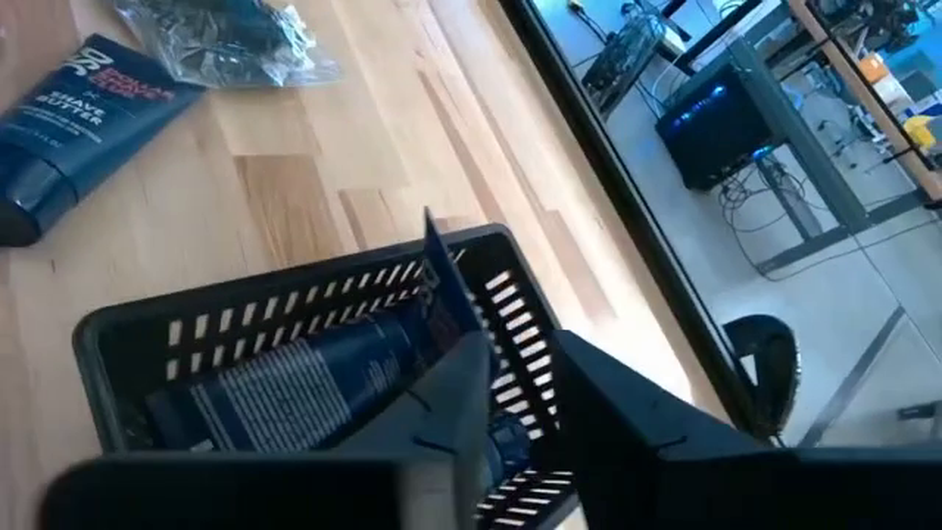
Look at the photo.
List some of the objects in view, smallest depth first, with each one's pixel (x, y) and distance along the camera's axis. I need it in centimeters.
1. black plastic basket: [128, 352], 12.2 cm
2. dark blue tube: [108, 100], 17.6 cm
3. clear plastic bag: [208, 43], 21.8 cm
4. black chair: [773, 346], 36.2 cm

